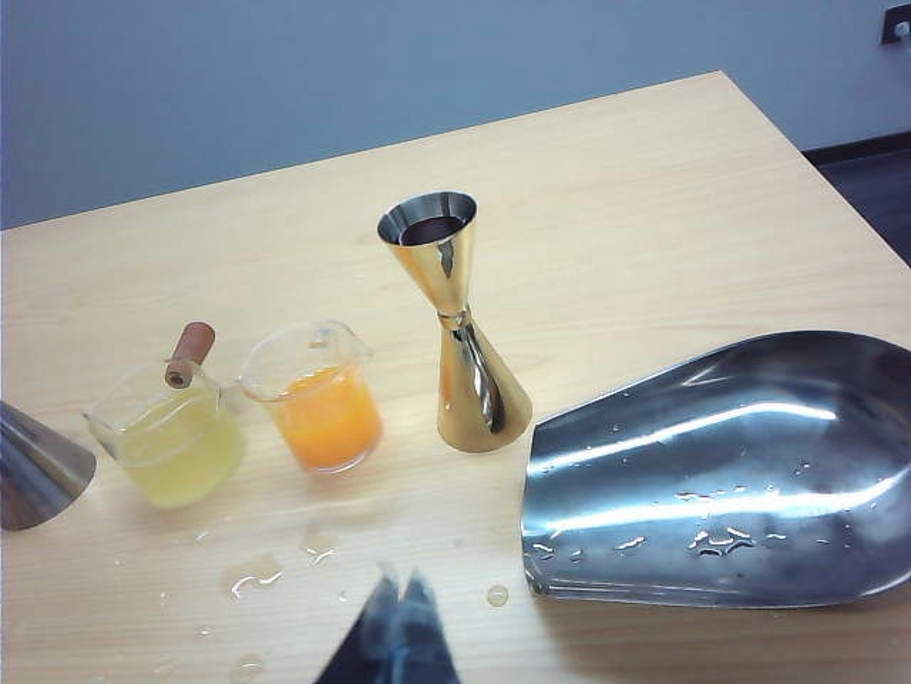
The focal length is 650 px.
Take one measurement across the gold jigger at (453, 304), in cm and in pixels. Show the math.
Actual size ≈ 13.1 cm
Endpoints: (420, 195), (497, 446)
Size in the image = √((497 − 420)² + (446 − 195)²) = 263 px
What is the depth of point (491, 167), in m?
0.587
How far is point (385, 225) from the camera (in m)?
0.277
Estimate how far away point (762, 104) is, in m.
1.762
